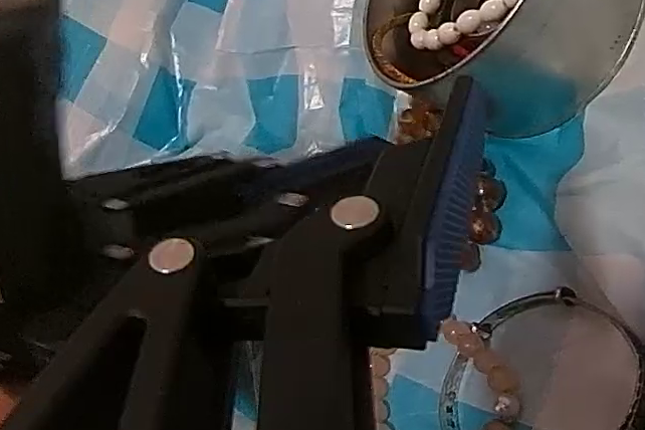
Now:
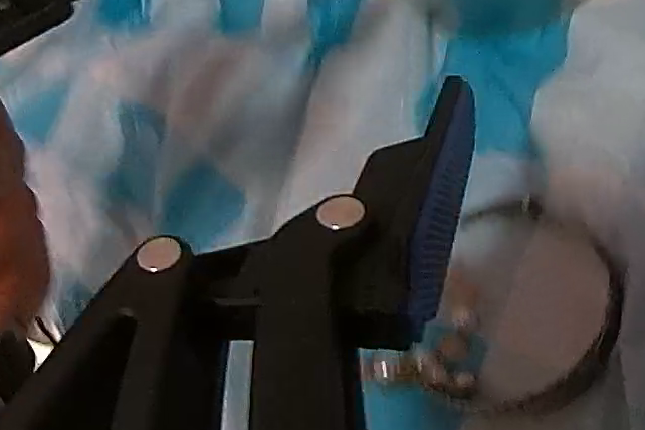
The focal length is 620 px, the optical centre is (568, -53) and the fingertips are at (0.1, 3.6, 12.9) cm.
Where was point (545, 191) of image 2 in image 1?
[574, 280]
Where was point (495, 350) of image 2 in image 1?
out of view
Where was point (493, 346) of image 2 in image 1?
out of view
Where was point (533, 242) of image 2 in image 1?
[568, 333]
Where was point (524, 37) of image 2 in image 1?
[544, 136]
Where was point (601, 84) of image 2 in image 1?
[618, 172]
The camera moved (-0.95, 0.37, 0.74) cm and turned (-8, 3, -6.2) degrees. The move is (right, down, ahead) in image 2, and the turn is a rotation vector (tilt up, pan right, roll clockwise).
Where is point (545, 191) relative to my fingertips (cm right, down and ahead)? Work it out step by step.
Same point in image 1: (574, 280)
Lens distortion: noticeable, but triangulation still works here
Corrected for the turn = (574, 280) rotated by (8, -3, 6.2) degrees = (513, 173)
Parallax in x = 513 − 545 = -32 px
Pixels from centre = 513 − 568 = -55 px
Depth = (focal length × move right − pixels from centre × move ahead) / parallax = (620 × (-0.95) − (-55) × 0.74) / (-32) = (-589 − (-40.7)) / (-32) = -548.3 / (-32) = 17.1 cm
Right of the camera ≈ -0.7 cm
Down from the camera ≈ 7.1 cm
From the fingertips = (right, down, depth) − fingertips = (-0.7, 7.1, 17.1) − (0.1, 3.6, 12.9) = (-0.8, 3.5, 4.2) cm
Between the fingers? no
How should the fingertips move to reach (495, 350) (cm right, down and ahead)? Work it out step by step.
Same point in image 1: out of view, so can't triangulate
Depth by eye ≈ 13.5 cm
Right of the camera ≈ -1.9 cm
Down from the camera ≈ 10.4 cm
From the fingertips = (right, down, depth) − fingertips = (-1.9, 10.4, 13.5) − (0.1, 3.6, 12.9) = (-2.0, 6.8, 0.6) cm
Between the fingers? no
